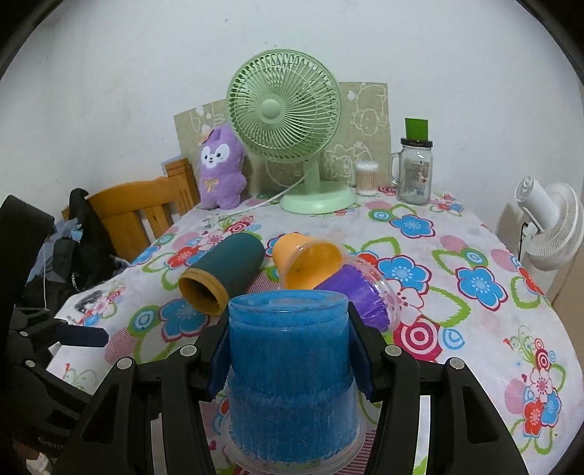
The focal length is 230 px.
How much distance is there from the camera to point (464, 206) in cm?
40.1

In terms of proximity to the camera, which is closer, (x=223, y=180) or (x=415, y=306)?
(x=415, y=306)

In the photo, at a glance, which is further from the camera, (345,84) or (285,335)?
(345,84)

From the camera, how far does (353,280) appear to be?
16.4cm

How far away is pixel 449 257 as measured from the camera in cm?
26.5

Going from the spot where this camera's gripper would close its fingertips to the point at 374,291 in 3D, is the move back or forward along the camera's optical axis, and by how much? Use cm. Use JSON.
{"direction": "forward", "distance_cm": 2.5}

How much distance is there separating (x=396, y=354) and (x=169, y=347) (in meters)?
0.226

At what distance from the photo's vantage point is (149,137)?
0.562m

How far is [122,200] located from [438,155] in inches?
41.12

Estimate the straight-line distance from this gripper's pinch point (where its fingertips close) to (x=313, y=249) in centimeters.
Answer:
9.3

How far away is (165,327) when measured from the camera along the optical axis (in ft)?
0.749

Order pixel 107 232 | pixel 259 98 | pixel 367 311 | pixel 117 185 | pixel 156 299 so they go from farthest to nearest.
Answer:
pixel 107 232
pixel 117 185
pixel 259 98
pixel 156 299
pixel 367 311

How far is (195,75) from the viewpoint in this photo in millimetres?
449

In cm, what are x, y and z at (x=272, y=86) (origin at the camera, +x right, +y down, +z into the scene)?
(-2.8, -26.2, 29.0)

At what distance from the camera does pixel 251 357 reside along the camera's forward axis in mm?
84

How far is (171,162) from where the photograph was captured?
1.821 ft

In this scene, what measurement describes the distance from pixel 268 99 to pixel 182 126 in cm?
38.9

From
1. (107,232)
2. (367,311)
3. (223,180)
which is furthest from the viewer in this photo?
(107,232)

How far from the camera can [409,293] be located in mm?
226

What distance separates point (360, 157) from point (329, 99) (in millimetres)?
265

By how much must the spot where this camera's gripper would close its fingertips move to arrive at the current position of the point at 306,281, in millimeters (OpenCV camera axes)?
(16, -4, 101)

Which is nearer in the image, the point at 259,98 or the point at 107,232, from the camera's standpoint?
the point at 259,98

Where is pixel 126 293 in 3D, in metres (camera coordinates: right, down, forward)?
(-0.269, 0.071, 0.292)

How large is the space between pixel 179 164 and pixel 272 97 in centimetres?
38.4

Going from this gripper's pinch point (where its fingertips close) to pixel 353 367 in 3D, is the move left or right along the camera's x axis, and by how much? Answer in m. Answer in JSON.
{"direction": "right", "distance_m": 0.027}

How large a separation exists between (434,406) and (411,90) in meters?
0.628

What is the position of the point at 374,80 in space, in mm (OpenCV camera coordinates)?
(208, -418, 410)
